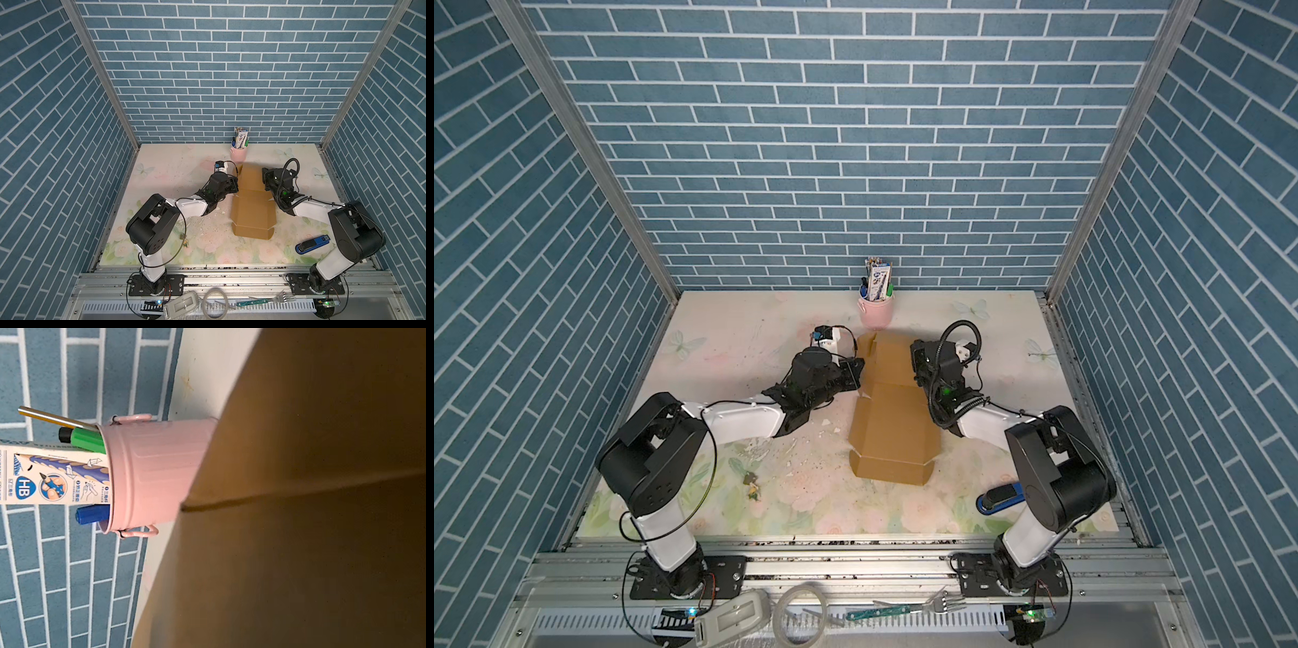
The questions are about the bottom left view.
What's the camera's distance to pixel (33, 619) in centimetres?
Close to 59.8 centimeters.

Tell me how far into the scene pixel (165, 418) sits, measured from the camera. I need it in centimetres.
Somewhere near 45.9 centimeters.

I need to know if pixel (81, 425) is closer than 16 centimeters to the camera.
nope

